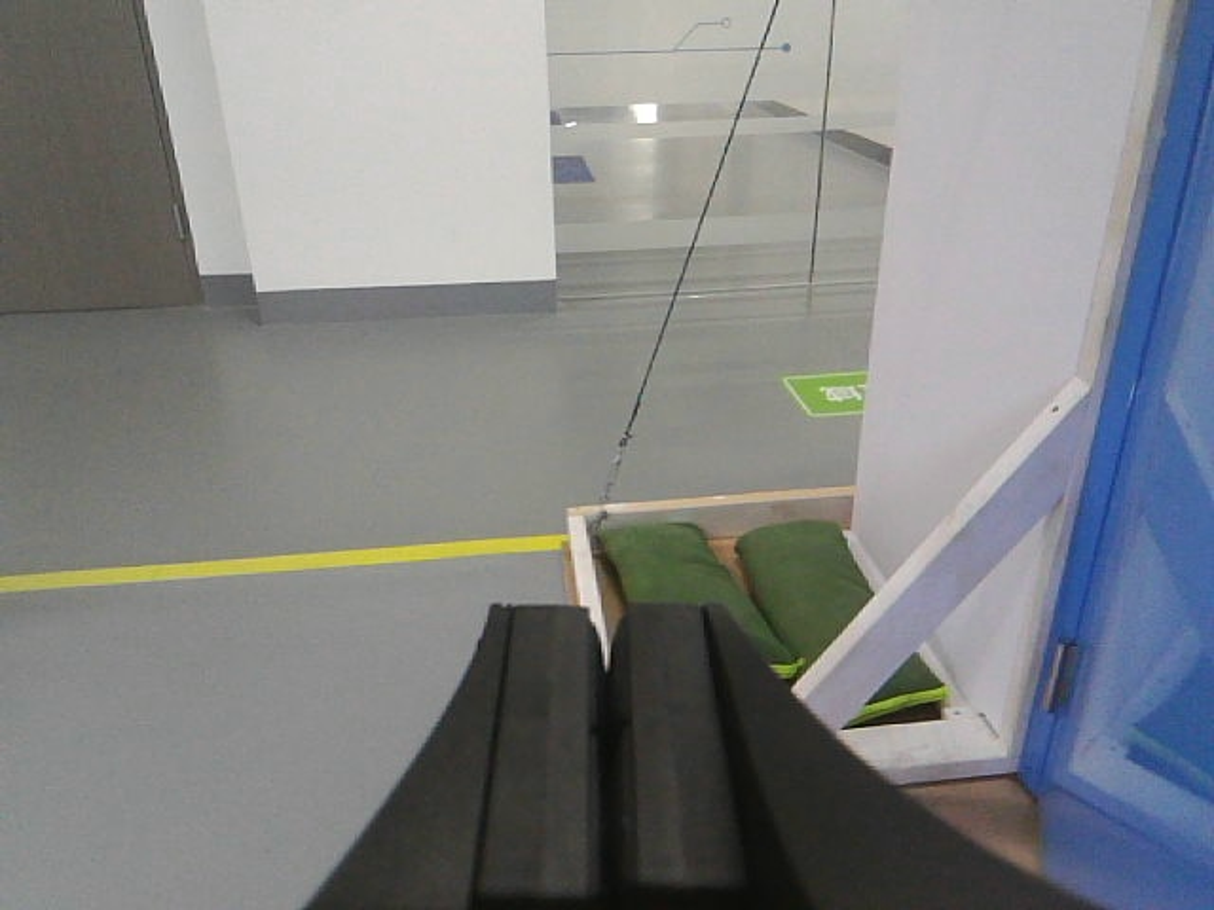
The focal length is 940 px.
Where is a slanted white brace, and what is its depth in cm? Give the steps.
Location: (1021, 488)
Edges: (931, 531), (981, 577)
Size in the image = √((981 - 931)² + (577 - 531)²) = 68 px
Actual size ≈ 8.3 cm
Distance from the camera = focal length · actual size / size in the image = 940 · 8.3 / 68 = 114.7 cm
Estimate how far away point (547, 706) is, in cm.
9.7
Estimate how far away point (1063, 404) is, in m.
1.046
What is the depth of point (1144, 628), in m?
1.050
